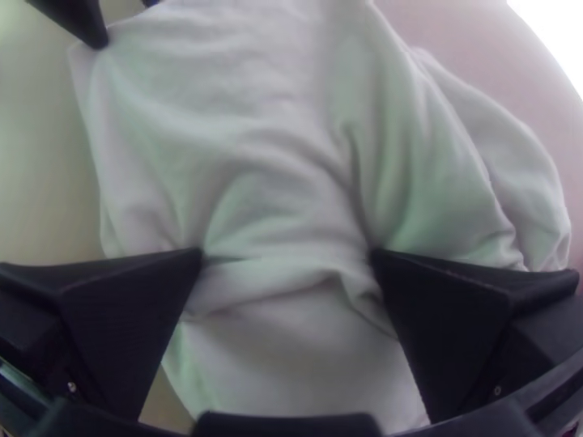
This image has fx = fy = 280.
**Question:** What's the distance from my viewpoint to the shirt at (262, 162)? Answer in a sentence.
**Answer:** The estimated depth of the shirt at (262, 162) from the camera is 9.8cm.

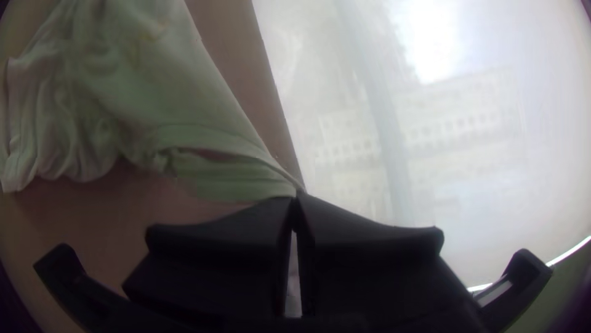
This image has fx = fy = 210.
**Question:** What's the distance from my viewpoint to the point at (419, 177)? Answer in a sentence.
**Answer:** The estimated depth of the point at (419, 177) from the camera is 51.4cm.

